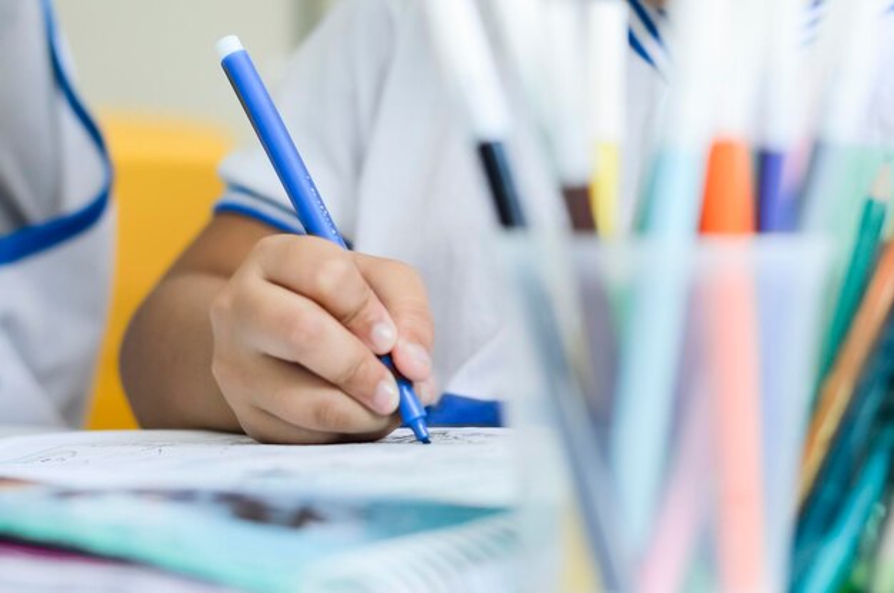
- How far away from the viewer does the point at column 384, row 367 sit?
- 55.8 centimeters
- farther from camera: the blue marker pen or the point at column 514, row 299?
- the blue marker pen
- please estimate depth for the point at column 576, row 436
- 35.8 centimeters
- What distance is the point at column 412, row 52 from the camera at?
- 80.4 centimeters
